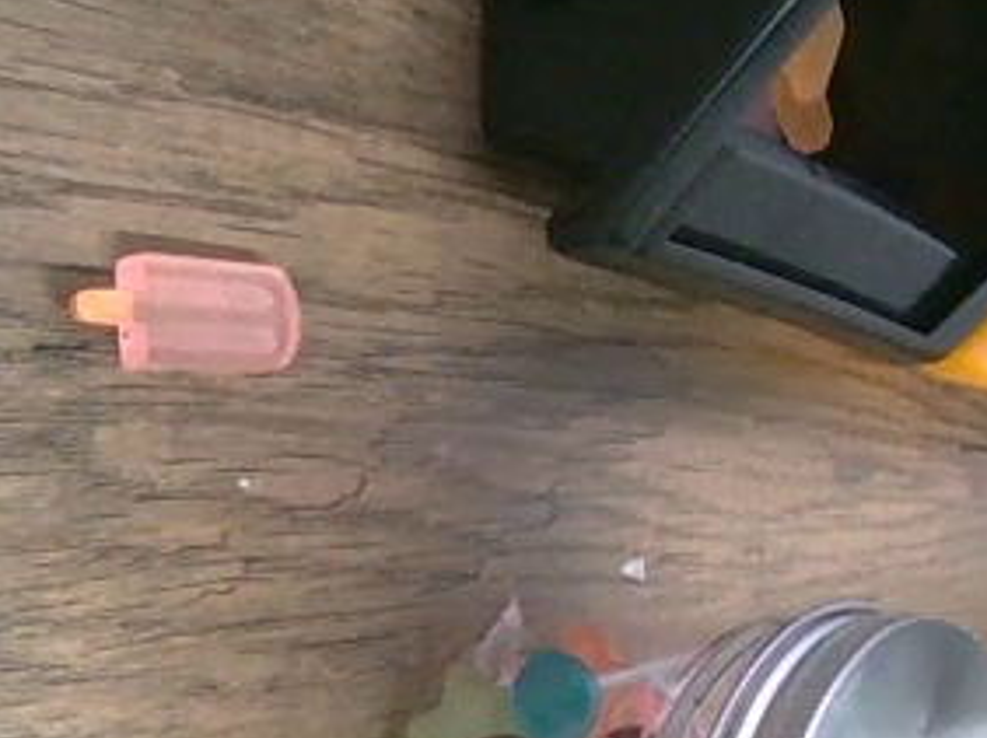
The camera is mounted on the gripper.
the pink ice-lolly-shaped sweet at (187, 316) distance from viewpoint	18 centimetres.
